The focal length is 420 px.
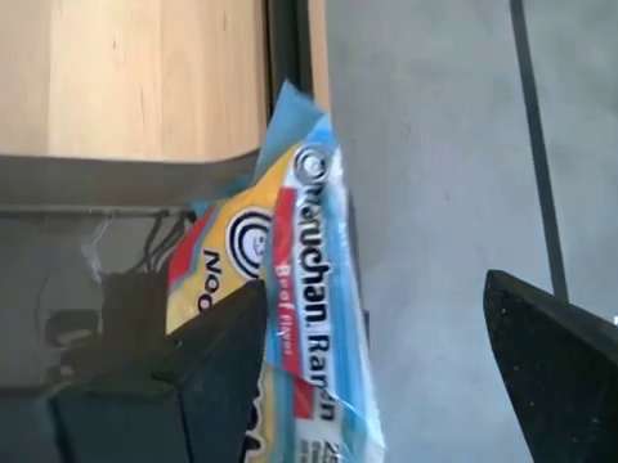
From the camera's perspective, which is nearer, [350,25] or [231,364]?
[231,364]

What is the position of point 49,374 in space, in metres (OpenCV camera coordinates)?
(-0.099, 0.055, 0.164)

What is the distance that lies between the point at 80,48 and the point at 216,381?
6.95 inches

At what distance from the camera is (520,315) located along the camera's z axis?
86mm

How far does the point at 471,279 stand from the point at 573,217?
0.459 metres

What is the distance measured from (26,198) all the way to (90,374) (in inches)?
2.93

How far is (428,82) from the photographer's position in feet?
3.797

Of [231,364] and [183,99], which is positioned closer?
[231,364]

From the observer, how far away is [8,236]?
6.53 inches

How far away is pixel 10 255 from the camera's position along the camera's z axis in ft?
0.542

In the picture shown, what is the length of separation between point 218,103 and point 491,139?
46.26 inches

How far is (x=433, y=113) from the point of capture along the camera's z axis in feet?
3.765

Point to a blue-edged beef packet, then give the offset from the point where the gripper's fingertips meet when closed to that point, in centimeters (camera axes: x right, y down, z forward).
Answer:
(303, 283), offset (-1.6, -0.5, 0.1)

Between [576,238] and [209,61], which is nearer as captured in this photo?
[209,61]

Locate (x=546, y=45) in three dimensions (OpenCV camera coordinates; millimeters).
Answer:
(785, -614, 1346)

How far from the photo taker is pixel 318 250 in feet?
0.359

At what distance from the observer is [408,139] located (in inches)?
43.72

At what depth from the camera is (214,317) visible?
83mm
